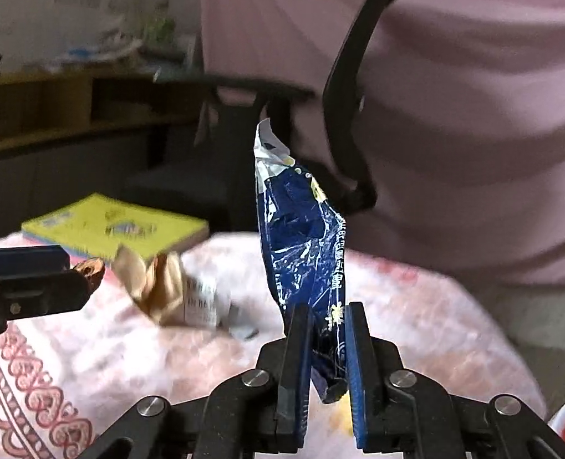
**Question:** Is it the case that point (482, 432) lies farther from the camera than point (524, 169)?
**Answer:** no

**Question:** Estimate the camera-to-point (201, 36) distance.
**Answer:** 39.7 in

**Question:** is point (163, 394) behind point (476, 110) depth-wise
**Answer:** no

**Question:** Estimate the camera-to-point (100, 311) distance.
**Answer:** 9.2 in

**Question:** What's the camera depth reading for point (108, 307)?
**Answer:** 9.5 in

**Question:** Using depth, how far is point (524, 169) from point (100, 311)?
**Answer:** 39.5 in

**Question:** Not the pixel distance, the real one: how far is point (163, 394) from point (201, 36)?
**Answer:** 44.9 in

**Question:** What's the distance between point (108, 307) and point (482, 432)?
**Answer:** 10.2 in

